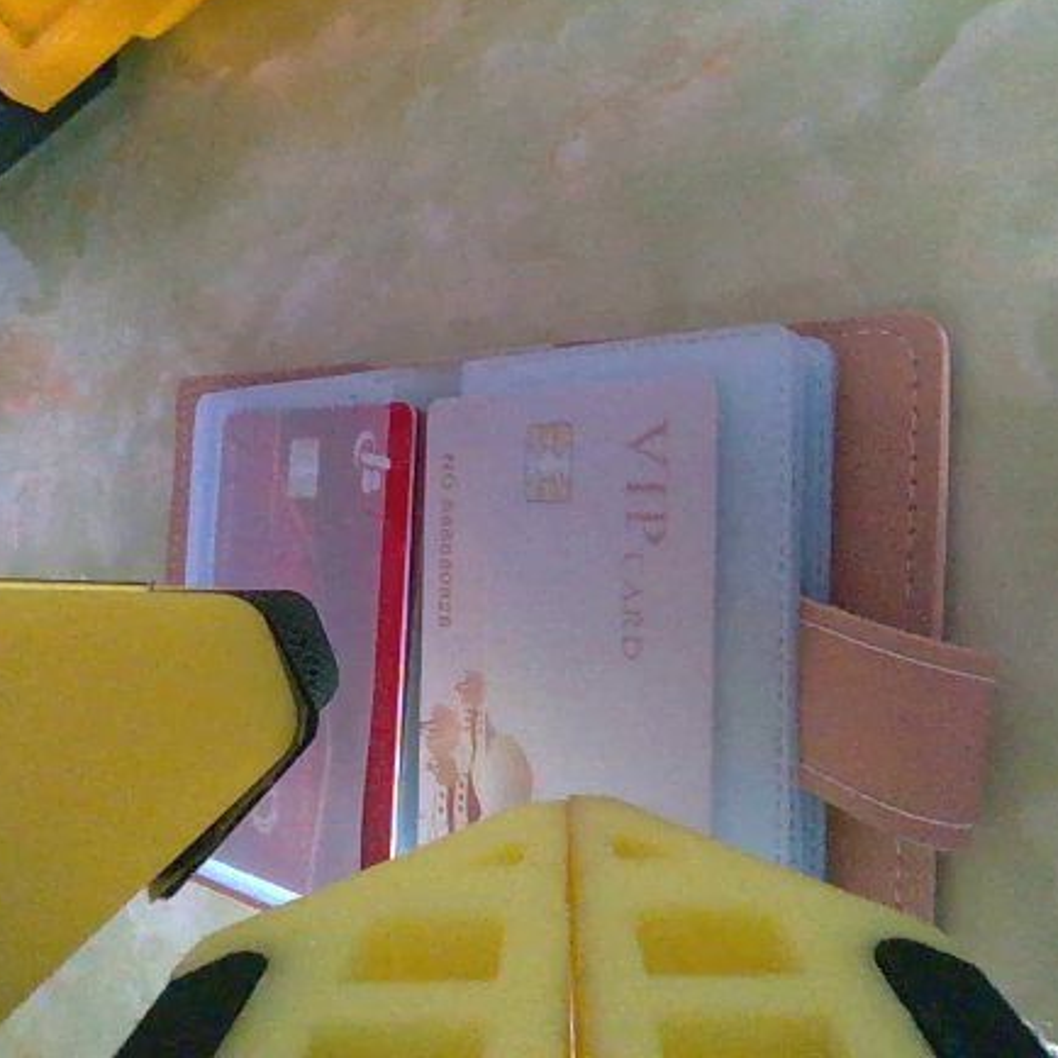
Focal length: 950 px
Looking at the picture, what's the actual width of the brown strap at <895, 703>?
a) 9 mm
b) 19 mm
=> b) 19 mm
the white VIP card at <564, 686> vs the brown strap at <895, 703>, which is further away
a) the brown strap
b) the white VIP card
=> b) the white VIP card
